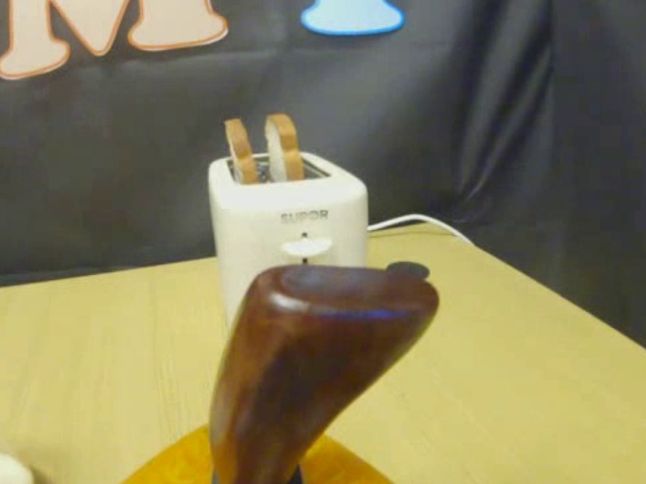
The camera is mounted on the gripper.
Where in the image can you see the table? -> (x=579, y=427)
Give a pixel on a toaster, and its distance along the optical axis in cm. -> (x=287, y=229), 29.5 cm
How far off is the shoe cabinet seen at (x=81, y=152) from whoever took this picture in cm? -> I don't see the shoe cabinet anywhere in the frame.
Quick one: depth of the spot at (x=118, y=373) in cm? -> 31.9 cm.
